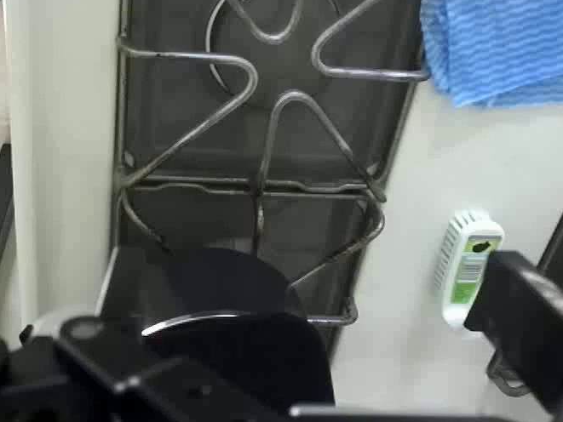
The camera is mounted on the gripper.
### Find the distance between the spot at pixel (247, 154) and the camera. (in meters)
About 0.494 meters

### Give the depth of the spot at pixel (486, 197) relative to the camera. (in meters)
About 0.554 meters

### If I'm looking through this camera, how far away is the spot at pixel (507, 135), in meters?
About 0.523 meters

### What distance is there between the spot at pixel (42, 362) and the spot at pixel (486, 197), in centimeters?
About 49.5 centimeters

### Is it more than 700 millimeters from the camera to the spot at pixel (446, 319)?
Nope

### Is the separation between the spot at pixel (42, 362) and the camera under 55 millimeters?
Nope

